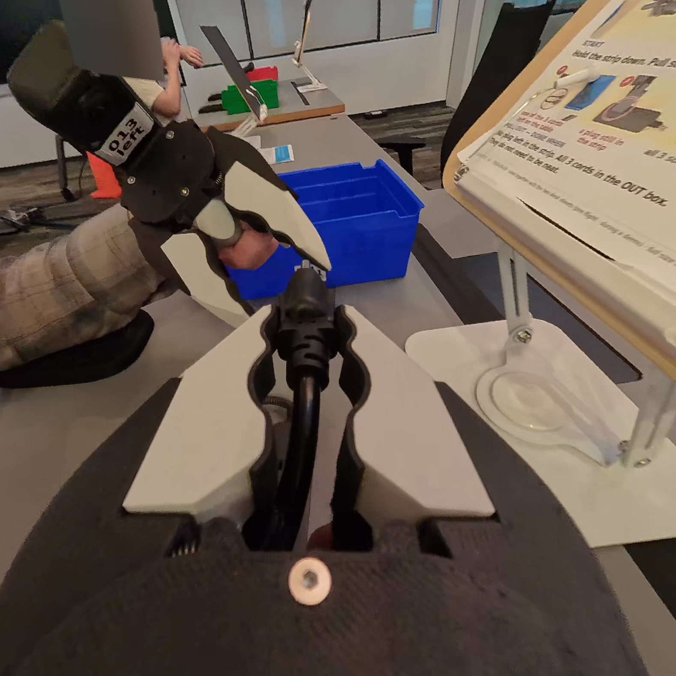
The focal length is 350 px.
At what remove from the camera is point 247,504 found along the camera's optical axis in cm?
6.8

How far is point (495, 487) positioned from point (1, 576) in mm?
353

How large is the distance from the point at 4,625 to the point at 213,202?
241 millimetres

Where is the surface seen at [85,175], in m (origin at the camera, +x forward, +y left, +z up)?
(3.651, 2.826, 1.815)

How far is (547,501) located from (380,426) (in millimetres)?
34

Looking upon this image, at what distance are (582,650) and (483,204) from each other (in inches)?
9.54

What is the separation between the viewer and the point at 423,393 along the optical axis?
0.092 metres

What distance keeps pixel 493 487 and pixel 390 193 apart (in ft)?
1.724

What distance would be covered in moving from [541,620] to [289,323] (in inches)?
3.96

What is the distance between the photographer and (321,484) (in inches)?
10.92

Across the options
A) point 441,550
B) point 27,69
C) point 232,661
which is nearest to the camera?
point 232,661

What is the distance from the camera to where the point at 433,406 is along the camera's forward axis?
88 mm

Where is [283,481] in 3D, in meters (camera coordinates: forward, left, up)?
(0.095, 0.016, -0.040)

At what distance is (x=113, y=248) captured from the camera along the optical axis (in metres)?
0.303

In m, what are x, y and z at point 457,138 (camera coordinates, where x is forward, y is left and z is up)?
(1.210, -0.392, 0.667)

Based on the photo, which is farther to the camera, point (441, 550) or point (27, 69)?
point (27, 69)

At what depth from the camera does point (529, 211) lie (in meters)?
0.209

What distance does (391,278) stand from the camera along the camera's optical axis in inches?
19.45

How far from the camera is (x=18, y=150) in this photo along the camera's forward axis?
388.1cm

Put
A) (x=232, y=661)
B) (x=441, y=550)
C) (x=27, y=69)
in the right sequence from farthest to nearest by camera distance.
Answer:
(x=27, y=69) → (x=441, y=550) → (x=232, y=661)

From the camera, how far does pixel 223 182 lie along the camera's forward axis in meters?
0.225
